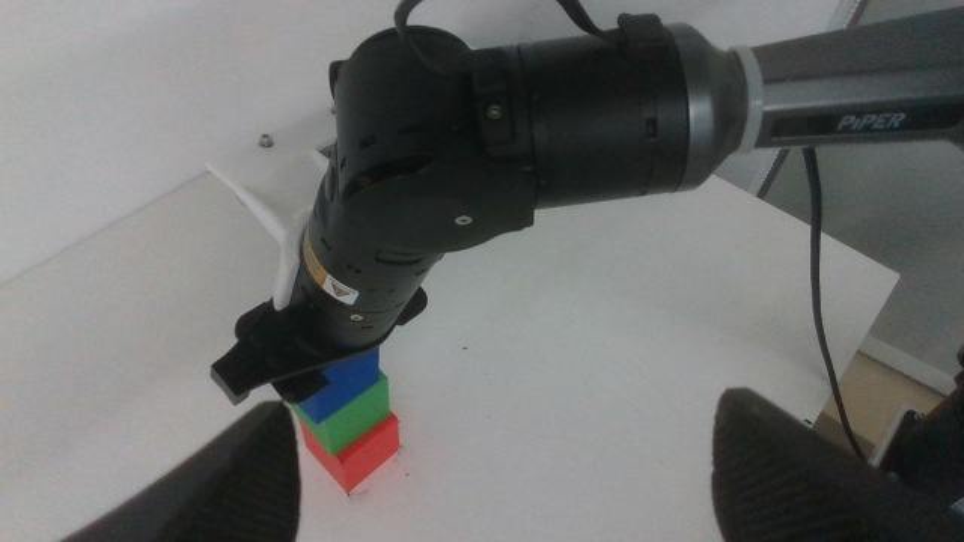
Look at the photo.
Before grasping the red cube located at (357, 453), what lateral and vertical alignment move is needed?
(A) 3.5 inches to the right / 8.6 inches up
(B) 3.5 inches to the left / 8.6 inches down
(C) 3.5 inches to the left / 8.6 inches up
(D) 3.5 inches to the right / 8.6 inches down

B

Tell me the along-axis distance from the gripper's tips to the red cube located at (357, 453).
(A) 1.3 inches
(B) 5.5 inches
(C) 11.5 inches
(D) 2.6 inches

C

